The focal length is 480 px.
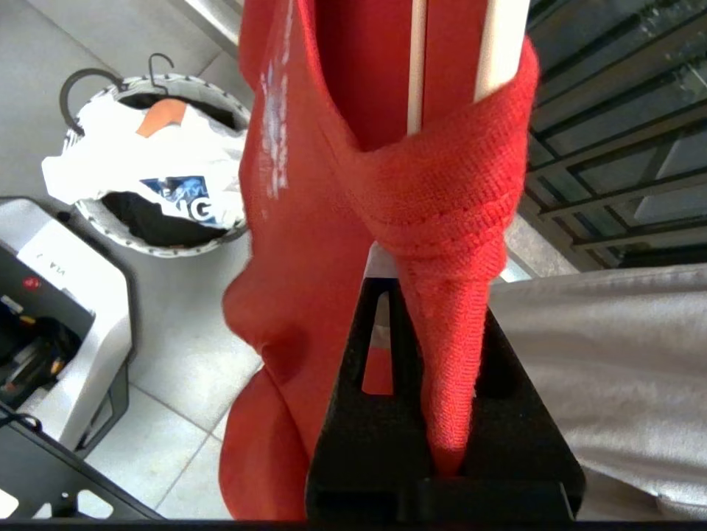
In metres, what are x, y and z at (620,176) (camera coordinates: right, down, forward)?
(0.584, -0.194, 1.016)

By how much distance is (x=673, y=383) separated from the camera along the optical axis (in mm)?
387

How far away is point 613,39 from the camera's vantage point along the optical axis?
778 millimetres

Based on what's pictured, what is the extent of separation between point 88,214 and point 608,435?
941 mm

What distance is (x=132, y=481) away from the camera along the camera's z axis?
1.244m

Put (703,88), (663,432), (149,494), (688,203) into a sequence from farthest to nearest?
1. (149,494)
2. (688,203)
3. (703,88)
4. (663,432)

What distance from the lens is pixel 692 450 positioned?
13.40 inches

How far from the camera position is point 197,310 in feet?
4.244

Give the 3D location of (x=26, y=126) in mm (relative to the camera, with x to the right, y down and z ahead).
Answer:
(-817, -348, 1229)

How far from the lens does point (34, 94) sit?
4.053ft

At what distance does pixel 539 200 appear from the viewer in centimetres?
129.0

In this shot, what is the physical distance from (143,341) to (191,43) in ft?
2.655

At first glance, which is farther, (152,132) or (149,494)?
(149,494)

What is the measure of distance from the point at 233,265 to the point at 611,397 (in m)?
1.059

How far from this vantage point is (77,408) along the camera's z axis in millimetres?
970

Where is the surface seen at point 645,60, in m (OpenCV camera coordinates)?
(0.484, -0.339, 0.766)

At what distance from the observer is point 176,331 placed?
1280 millimetres

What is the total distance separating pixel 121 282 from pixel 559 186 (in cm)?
105.0

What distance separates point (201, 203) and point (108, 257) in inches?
15.93

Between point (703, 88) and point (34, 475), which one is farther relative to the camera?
point (703, 88)

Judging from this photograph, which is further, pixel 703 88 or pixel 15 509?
pixel 703 88

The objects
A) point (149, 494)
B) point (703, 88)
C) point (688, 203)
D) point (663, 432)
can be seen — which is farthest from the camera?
point (149, 494)

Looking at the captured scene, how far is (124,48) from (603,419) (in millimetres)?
1399
